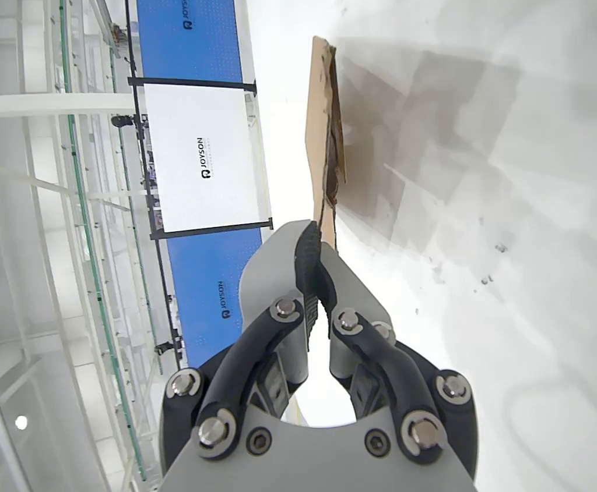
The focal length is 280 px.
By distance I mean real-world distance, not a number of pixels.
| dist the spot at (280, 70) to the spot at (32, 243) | 19.3 ft |
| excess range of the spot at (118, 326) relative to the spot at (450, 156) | 16.6 ft |
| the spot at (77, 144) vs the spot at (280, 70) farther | The spot at (77, 144) |
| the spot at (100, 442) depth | 16.0 ft |
